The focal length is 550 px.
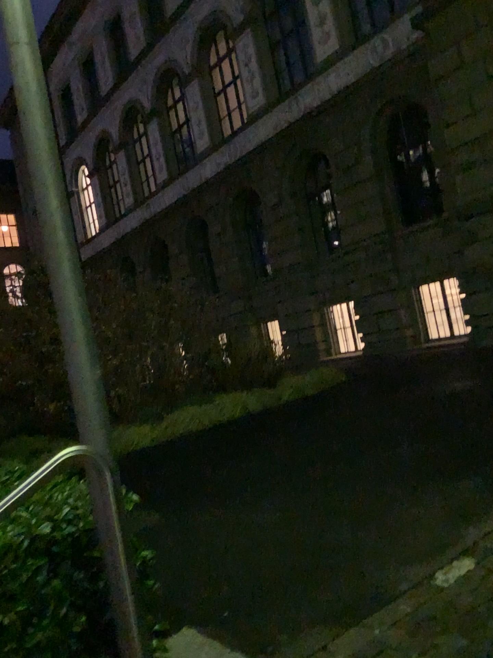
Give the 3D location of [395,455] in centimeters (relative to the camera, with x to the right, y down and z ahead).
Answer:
(125, 111, 456)

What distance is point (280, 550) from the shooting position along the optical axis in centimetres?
308

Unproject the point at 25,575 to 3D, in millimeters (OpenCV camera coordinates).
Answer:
(-832, 960, 2070)

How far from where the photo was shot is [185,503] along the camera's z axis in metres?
4.55

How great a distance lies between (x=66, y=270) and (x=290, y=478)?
3.22m

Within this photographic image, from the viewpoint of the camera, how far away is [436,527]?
2.93 metres

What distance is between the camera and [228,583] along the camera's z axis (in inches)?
109

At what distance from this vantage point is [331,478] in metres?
4.33

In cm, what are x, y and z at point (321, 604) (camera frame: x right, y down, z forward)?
(32, 121, 234)

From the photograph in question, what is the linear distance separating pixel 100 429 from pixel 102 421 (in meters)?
0.07

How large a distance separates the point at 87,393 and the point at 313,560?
5.30 feet

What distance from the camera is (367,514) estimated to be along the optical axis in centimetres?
336

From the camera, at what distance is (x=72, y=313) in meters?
1.93

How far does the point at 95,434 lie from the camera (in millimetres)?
1731

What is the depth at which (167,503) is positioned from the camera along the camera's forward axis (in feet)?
15.3
